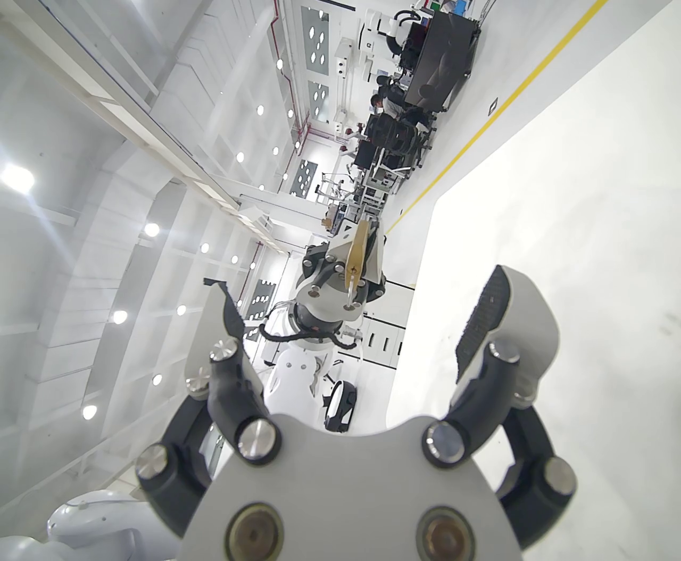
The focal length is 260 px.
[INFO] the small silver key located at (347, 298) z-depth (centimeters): 29
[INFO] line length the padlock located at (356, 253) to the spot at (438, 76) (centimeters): 457
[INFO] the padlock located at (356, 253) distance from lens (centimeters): 26
